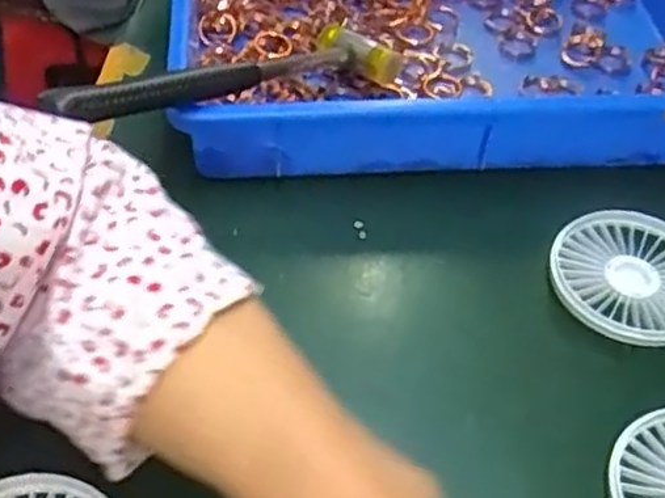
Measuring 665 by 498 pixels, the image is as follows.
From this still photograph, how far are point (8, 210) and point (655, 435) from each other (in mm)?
305

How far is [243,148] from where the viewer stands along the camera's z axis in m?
0.488

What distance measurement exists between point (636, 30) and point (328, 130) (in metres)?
0.286

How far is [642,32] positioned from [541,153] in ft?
0.580

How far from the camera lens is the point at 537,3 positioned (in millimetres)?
637

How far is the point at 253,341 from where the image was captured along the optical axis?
12.21 inches

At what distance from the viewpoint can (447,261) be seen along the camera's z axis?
49.0 cm

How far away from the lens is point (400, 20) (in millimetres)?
607

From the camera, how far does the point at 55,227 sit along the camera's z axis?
11.65 inches

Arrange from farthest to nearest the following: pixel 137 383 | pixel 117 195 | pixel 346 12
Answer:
pixel 346 12 → pixel 117 195 → pixel 137 383

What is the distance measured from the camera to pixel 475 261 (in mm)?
485

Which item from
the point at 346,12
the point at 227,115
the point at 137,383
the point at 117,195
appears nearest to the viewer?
the point at 137,383

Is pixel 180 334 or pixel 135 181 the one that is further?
pixel 135 181

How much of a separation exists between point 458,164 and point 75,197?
27.6 cm

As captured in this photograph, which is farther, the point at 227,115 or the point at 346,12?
the point at 346,12

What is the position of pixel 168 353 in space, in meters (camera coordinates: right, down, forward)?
(-0.059, 0.037, 0.300)

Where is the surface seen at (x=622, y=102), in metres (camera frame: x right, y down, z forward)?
(0.163, -0.082, 0.474)

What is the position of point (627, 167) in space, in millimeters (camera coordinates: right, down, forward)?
(186, -52, 533)

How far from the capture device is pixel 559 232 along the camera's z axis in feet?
1.549

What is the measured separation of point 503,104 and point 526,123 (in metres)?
0.025

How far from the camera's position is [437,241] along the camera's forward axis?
48.8 centimetres

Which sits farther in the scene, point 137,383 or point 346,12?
point 346,12

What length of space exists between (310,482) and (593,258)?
261 millimetres
